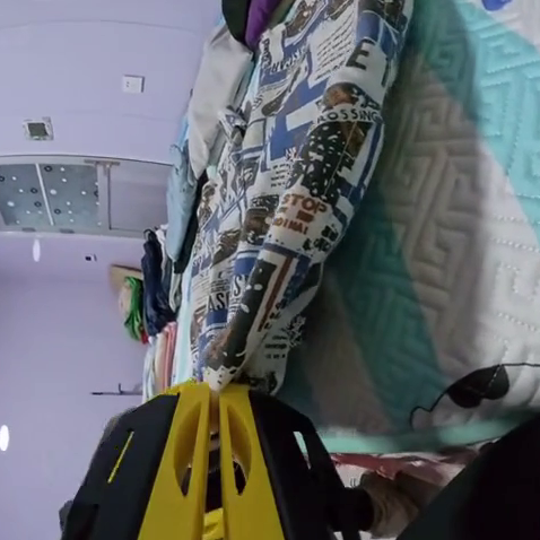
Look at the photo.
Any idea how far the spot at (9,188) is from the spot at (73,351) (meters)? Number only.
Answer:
1.532
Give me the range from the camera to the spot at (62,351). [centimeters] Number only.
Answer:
242.3
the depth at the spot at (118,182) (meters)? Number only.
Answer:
1.930
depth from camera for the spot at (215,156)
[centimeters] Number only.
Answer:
68.6
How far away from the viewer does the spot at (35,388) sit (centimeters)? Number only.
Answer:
216.7
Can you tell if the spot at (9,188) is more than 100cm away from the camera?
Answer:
Yep
